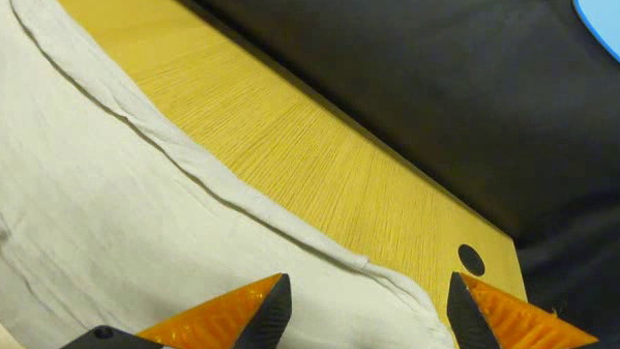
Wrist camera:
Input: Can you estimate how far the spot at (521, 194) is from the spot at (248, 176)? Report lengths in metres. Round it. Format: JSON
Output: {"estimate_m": 0.44}
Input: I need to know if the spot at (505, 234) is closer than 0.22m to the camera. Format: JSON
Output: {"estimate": false}
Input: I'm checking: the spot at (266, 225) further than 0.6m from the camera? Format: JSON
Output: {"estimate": false}
